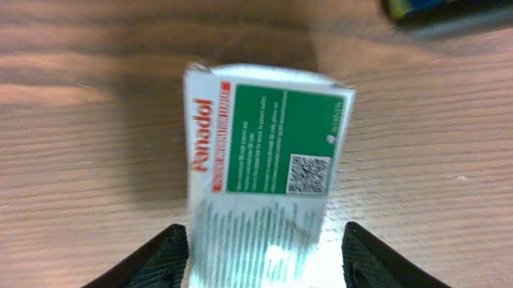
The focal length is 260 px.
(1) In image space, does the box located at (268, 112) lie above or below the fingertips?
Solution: above
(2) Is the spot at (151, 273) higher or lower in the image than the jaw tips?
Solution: lower
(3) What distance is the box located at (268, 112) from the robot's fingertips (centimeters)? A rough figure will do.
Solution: 5 centimeters
